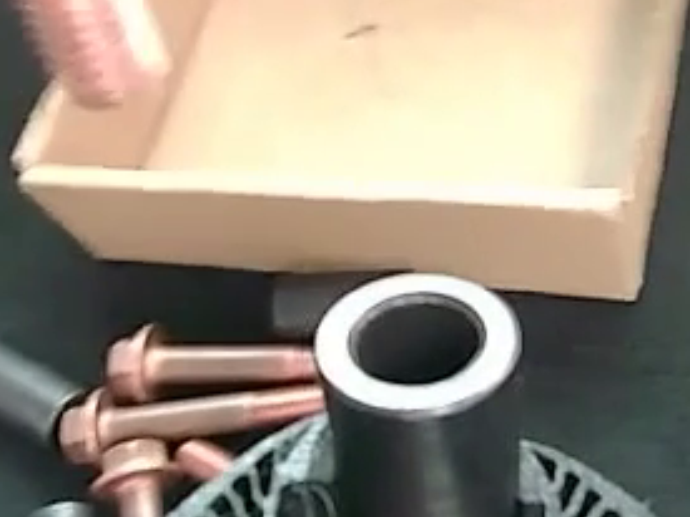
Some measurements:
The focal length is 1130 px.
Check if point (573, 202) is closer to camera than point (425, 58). yes
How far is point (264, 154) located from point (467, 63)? ~65mm
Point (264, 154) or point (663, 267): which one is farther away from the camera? point (264, 154)
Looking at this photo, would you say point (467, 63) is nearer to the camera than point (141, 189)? no
